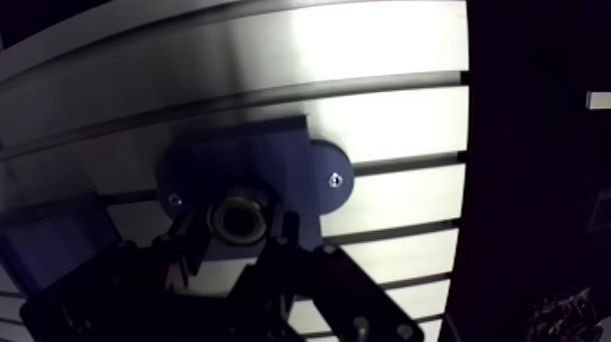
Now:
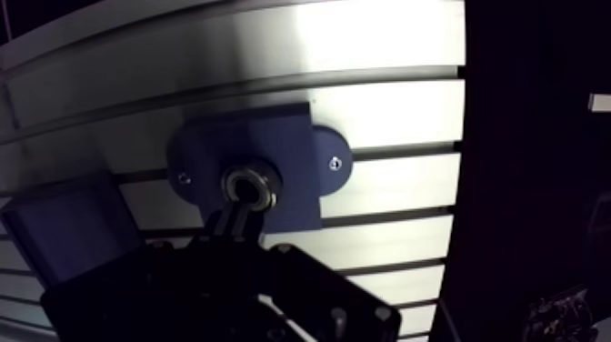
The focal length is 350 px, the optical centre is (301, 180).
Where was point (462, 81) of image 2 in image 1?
[465, 87]
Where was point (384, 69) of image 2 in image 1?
[383, 77]
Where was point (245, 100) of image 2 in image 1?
[238, 114]
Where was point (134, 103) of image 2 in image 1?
[119, 120]
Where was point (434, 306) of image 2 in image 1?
[440, 320]
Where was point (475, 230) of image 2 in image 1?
[474, 235]
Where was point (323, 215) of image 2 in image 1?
[323, 233]
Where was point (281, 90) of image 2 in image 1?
[275, 103]
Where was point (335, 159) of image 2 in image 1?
[336, 175]
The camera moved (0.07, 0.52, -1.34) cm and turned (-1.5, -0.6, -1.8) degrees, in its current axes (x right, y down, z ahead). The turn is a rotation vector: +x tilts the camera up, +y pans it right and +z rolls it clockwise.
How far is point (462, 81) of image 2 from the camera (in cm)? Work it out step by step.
In image 1: (465, 87)
Lens distortion: too large to triangulate
Depth by eye ~ 19.3 cm
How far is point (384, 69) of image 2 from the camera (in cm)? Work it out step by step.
In image 1: (383, 77)
Lens distortion: too large to triangulate
Depth by eye ~ 19.9 cm
